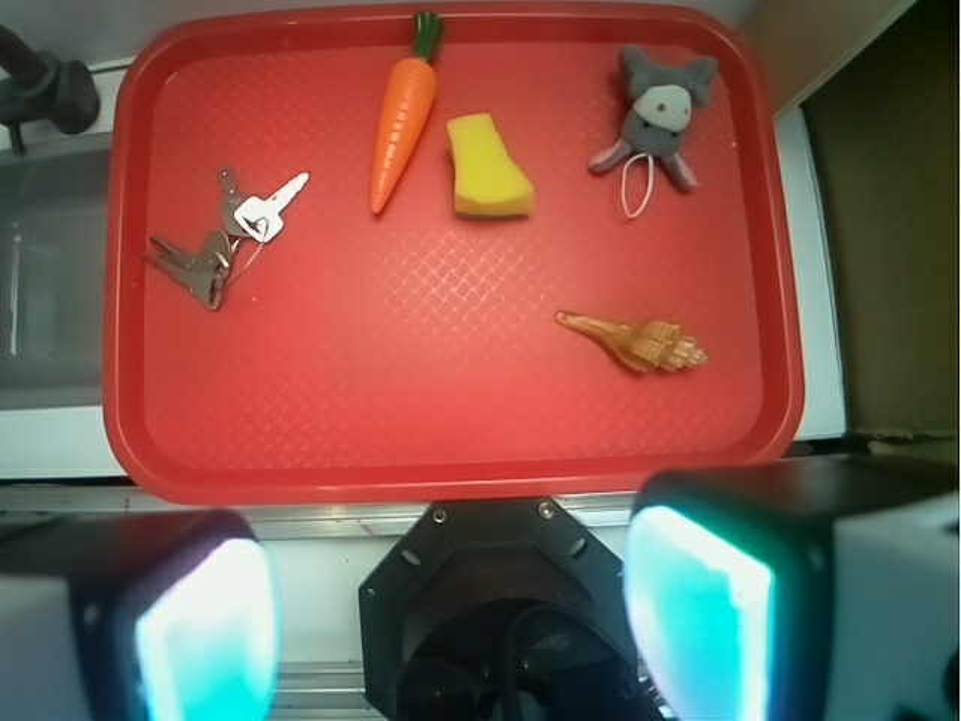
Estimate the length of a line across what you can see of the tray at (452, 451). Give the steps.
Physical size ~ 41.2 cm
Edges: (107, 262), (785, 239)
Size in pixels = sqrt((785 - 107)**2 + (262 - 239)**2) = 678 px
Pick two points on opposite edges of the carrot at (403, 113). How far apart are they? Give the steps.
Physical size ~ 2.7 cm
Edges: (382, 108), (427, 119)
Size in pixels = sqrt((427 - 382)**2 + (119 - 108)**2) = 46 px
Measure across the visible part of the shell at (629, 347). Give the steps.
Physical size ~ 2.8 cm
Edges: (628, 370), (632, 322)
Size in pixels = sqrt((632 - 628)**2 + (370 - 322)**2) = 48 px
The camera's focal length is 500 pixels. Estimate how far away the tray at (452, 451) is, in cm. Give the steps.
Distance from the camera = focal length * physical size / size in pixels = 500 * 41.2 / 678 = 30.4 cm
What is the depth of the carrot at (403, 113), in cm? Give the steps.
Distance from the camera = focal length * physical size / size in pixels = 500 * 2.7 / 46 = 29.3 cm
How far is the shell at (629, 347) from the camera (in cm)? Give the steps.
Distance from the camera = focal length * physical size / size in pixels = 500 * 2.8 / 48 = 29.2 cm
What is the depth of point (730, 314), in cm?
29.8
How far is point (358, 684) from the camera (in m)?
0.286
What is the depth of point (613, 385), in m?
0.294
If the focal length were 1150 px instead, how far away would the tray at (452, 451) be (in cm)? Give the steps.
Distance from the camera = focal length * physical size / size in pixels = 1150 * 41.2 / 678 = 69.9 cm
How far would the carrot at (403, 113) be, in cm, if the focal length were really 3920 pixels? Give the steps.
Distance from the camera = focal length * physical size / size in pixels = 3920 * 2.7 / 46 = 230.1 cm
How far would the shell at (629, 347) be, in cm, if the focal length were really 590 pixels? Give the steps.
Distance from the camera = focal length * physical size / size in pixels = 590 * 2.8 / 48 = 34.4 cm
